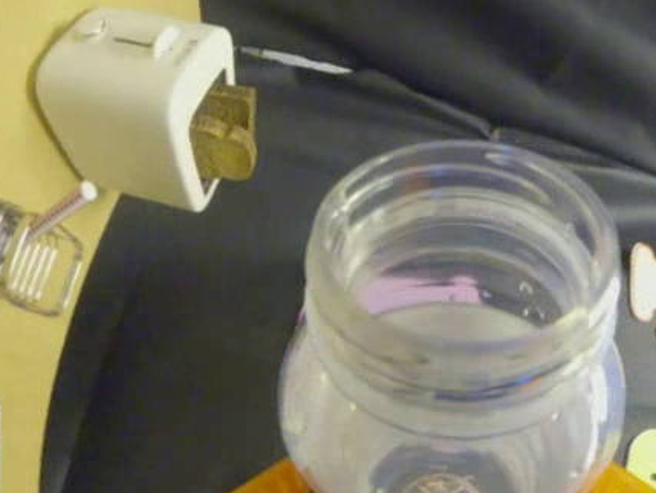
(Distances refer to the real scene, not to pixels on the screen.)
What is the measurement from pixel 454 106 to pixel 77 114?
0.751 metres

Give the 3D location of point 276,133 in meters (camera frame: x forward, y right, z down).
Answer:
(0.891, -0.101, -0.231)

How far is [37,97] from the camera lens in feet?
1.246

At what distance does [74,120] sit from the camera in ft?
1.288

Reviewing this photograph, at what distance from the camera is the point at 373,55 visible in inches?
35.33

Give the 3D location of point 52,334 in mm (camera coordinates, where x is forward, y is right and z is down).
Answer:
(511, -326, 111)

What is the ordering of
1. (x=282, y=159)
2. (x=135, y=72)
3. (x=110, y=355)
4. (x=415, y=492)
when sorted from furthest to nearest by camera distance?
1. (x=282, y=159)
2. (x=110, y=355)
3. (x=135, y=72)
4. (x=415, y=492)

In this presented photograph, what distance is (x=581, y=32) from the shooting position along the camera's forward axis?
28.27 inches

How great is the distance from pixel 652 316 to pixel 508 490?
2.988ft

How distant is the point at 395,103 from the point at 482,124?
18.4cm

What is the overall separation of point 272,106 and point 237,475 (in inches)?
28.35

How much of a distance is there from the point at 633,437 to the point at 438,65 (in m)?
0.852

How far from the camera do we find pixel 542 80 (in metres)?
0.836

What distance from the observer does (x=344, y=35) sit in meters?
0.872

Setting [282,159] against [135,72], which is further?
[282,159]

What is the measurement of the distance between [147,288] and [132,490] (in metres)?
0.343

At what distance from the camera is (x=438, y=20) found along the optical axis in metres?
0.794

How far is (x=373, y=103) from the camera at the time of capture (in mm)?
951

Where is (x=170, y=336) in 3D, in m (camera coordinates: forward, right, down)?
(0.709, -0.238, 0.147)

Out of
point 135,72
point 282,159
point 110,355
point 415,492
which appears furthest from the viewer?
point 282,159

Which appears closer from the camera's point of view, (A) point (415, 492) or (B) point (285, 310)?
(A) point (415, 492)

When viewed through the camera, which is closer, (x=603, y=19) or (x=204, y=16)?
(x=603, y=19)

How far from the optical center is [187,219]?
2.611ft
